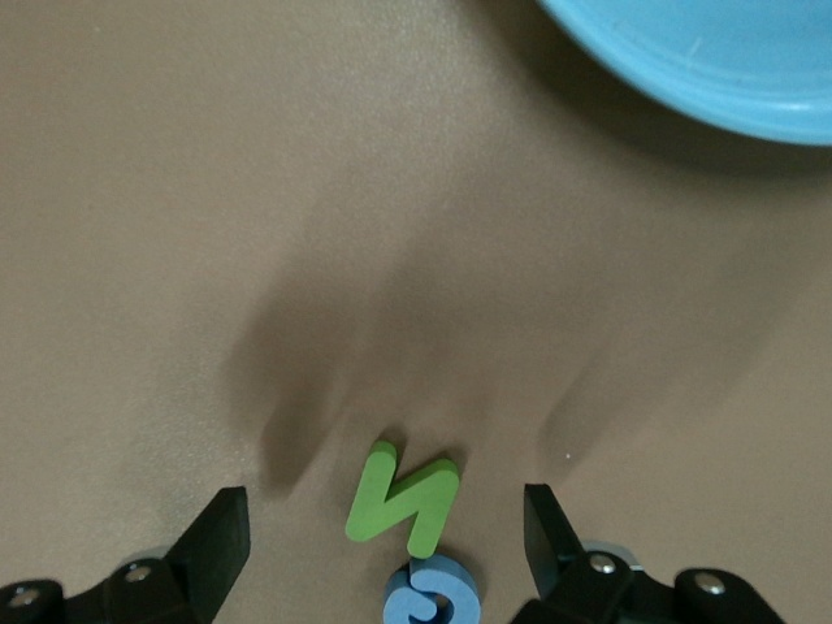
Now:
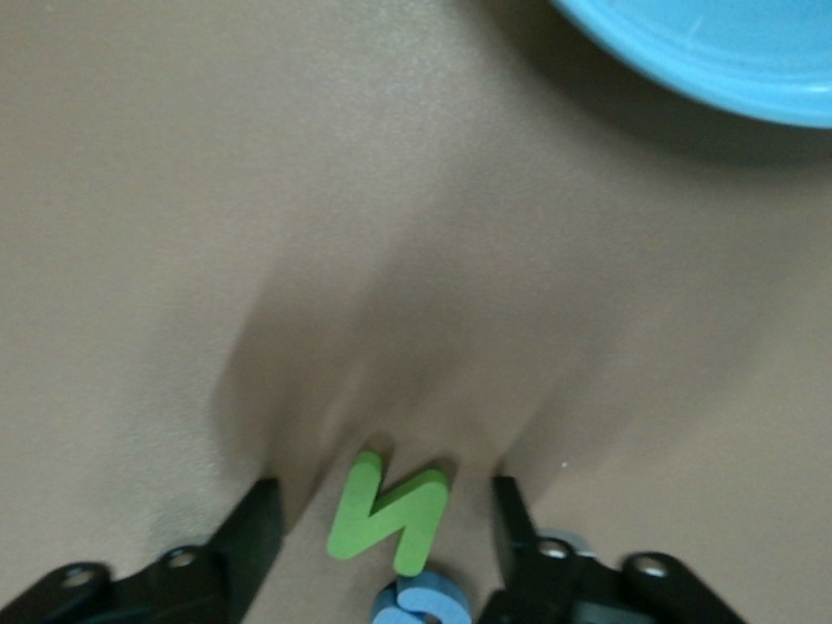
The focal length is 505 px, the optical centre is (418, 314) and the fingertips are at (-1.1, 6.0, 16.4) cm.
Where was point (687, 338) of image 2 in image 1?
[686, 338]
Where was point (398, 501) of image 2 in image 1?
[411, 488]
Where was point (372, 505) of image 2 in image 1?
[387, 491]
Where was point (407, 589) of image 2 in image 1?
[419, 571]
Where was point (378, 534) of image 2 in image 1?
[393, 519]
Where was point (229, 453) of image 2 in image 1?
[253, 441]
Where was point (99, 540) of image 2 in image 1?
[133, 520]
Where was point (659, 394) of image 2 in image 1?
[659, 390]
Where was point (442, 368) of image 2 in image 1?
[455, 364]
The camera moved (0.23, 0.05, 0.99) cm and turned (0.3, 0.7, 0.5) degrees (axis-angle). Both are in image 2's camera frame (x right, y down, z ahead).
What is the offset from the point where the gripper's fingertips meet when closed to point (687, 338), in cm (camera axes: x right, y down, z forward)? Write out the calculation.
Same point in image 1: (686, 338)
Lens distortion: small
With the camera's turn undone = (686, 338) rotated by (-0.3, -0.7, -0.5) degrees = (678, 338)
Disparity in x = 678 - 687 = -9 px, too small to triangulate
Estimated depth ~ 14.7 cm
Right of the camera = (x - centre x) * depth / focal length = (687 - 418) * 14.7 / 505 = 7.8 cm
Down from the camera = (y - centre y) * depth / focal length = (338 - 314) * 14.7 / 505 = 0.7 cm
From the fingertips = (right, down, depth) - fingertips = (7.8, 0.7, 14.7) - (-1.1, 6.0, 16.4) = (8.9, -5.3, -1.7) cm
Is that point where the fingertips would close? no
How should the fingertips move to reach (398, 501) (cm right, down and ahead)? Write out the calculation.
Same point in image 1: (411, 488)
Lens distortion: small
With the camera's turn undone = (411, 488) rotated by (-0.3, -0.7, -0.5) degrees = (406, 491)
Disparity in y = 491 - 501 = -10 px
Pixels from centre = 491 - 314 = 177 px
Depth = (focal length * move down - pixels from centre * move ahead) / disparity = (505 * 0.05 - 177 * 0.99) / (-10) = (25.25 - 175.23) / (-10) = -149.98 / (-10) = 15.0 cm
Right of the camera = (x - centre x) * depth / focal length = (398 - 418) * 15.0 / 505 = -0.6 cm
Down from the camera = (y - centre y) * depth / focal length = (501 - 314) * 15.0 / 505 = 5.6 cm
From the fingertips = (right, down, depth) - fingertips = (-0.6, 5.6, 15.0) - (-1.1, 6.0, 16.4) = (0.5, -0.4, -1.4) cm
Is that point where the fingertips would close? yes
